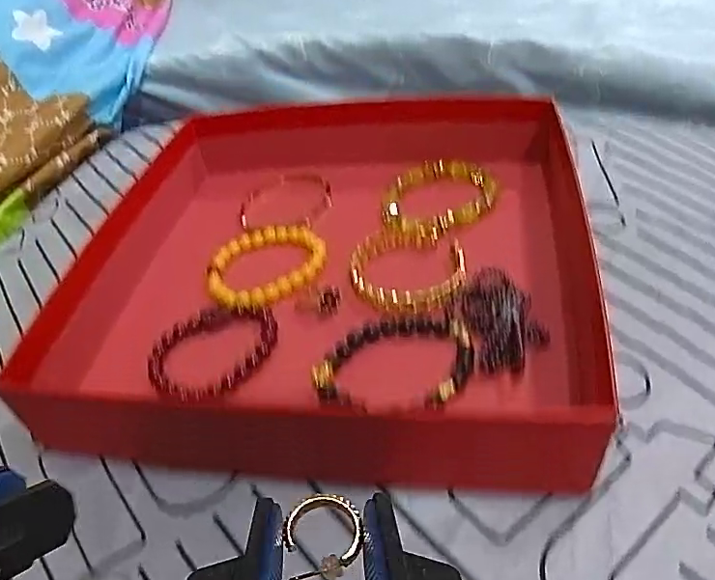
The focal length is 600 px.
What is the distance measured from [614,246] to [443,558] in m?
0.193

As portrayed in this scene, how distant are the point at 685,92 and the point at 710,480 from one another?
1.219 ft

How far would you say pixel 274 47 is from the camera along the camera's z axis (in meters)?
0.531

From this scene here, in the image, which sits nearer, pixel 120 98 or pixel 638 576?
pixel 638 576

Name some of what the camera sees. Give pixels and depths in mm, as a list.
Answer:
- earring (319,519): 208 mm

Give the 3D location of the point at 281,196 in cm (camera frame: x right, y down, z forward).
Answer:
(-4.8, -6.0, 37.8)

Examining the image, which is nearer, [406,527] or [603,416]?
[603,416]

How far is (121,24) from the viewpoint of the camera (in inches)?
24.30

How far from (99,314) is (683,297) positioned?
0.296 m

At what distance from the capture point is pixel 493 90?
0.497 m

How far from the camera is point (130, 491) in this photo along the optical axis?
0.226 meters

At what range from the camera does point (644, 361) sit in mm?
241

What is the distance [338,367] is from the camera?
25.9cm

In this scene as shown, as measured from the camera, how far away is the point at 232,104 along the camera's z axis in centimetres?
56.9

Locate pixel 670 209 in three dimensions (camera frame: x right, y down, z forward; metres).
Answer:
(0.185, -0.052, 0.319)

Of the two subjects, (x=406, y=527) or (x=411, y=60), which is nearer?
(x=406, y=527)

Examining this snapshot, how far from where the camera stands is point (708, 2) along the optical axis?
22.41 inches

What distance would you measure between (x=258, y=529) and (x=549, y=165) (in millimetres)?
297
